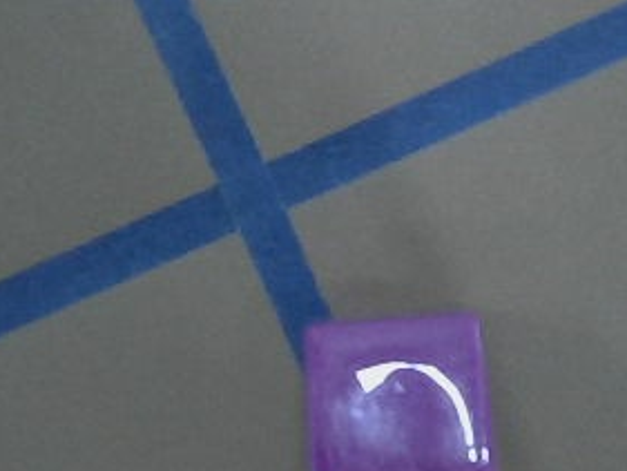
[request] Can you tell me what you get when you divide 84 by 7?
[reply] It's 12
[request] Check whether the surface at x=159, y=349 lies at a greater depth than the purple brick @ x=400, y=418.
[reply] yes
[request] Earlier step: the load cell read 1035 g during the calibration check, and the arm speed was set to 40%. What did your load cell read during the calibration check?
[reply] 1035 g
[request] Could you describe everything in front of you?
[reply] I see a plain grey surface with two strips of blue tape crossing each other. A glossy purple block sits at the bottom of the view, covering part of one strip and running off the edge of the picture.
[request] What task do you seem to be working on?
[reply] I may be picking up or placing a purple block near the blue tape lines, though one photo doesn't make it certain.
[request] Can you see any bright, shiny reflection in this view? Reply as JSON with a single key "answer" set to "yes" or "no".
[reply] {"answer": "yes"}
